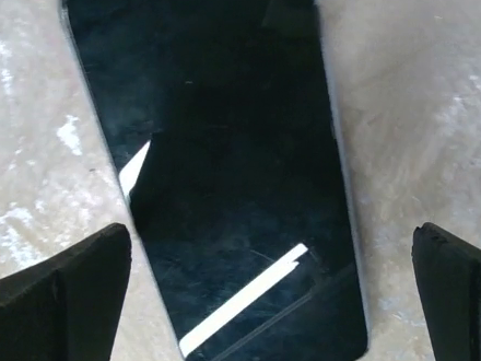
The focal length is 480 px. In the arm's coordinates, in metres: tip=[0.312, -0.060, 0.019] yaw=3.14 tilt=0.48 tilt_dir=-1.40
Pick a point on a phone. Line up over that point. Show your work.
Phone: at (191, 16)
Spot straight below the gripper: (272, 225)
Offset right in the picture ~ -0.022 m
Offset up in the picture ~ 0.063 m
Picture right, in the arm's axes = (cos(yaw), sin(yaw)) = (cos(3.14), sin(3.14)) = (-1.000, 0.002)
Picture up, in the arm's axes = (-sin(yaw), cos(yaw)) = (-0.002, -1.000)
Move = offset right * picture right + offset up * picture up = -0.022 * (-1.000, 0.002) + 0.063 * (-0.002, -1.000) = (0.022, -0.063) m
New position = tip + move = (0.312, -0.060) + (0.022, -0.063) = (0.334, -0.123) m
Distance to move = sqrt(0.022**2 + (-0.063)**2) = 0.067 m
Lined up before the move (within 0.02 m)? 0.067 >= 0.02, so no
